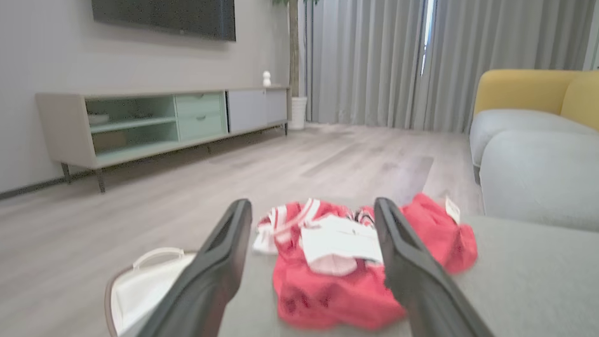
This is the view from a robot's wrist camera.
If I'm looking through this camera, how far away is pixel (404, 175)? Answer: About 1.94 m.
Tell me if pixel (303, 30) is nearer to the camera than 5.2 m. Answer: Yep.
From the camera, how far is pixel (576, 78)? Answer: About 2.17 m.
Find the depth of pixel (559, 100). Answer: About 2.29 m.
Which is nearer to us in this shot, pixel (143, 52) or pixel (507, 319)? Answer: Pixel (507, 319).
